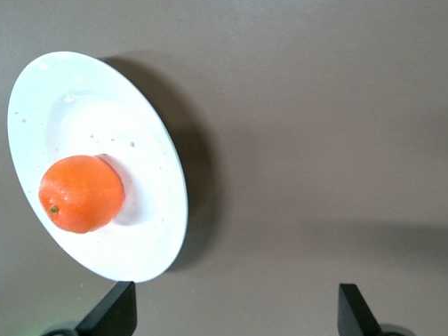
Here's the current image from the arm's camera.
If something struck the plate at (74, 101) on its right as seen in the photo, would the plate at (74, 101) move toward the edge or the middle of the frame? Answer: the edge
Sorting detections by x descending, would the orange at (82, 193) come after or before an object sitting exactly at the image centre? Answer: after
